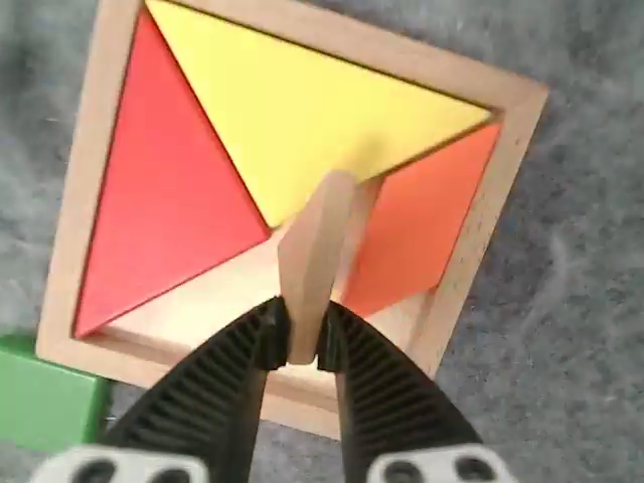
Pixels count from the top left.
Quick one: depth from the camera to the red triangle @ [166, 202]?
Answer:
Maybe 0.129 m.
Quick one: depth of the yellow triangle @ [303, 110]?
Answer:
Maybe 0.122 m.
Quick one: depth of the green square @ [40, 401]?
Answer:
Maybe 0.146 m.
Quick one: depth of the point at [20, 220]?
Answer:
Maybe 0.140 m.
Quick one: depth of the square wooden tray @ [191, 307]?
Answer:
Maybe 0.146 m.
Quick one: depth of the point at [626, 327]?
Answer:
Maybe 0.146 m.
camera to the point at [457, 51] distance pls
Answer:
Approximately 0.129 m.
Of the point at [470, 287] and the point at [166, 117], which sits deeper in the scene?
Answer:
That would be the point at [470, 287].
